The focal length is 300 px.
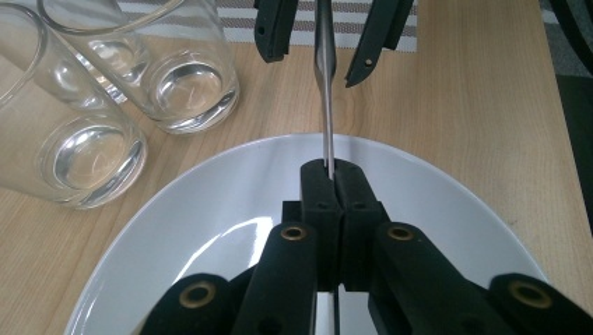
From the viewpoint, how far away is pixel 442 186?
0.461ft

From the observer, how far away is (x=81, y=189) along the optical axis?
160 mm

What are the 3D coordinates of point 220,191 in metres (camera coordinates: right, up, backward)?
(-0.040, -0.013, -0.158)

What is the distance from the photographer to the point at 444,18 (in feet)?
0.719

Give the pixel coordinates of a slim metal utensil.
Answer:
(325, 90)

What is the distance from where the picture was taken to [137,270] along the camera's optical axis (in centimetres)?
14.3

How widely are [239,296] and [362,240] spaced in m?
0.034

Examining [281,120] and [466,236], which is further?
[281,120]

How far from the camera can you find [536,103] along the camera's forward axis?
0.597 feet

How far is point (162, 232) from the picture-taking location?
15.0 centimetres

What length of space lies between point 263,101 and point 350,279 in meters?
0.146

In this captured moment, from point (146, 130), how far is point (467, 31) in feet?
0.759

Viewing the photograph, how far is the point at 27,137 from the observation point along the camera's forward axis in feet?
0.394

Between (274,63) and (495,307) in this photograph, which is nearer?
(495,307)

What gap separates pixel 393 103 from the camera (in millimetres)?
191

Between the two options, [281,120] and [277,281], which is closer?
[277,281]

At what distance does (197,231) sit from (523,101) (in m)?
0.205

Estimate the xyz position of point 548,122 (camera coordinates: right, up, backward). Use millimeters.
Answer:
(147, 27, -176)
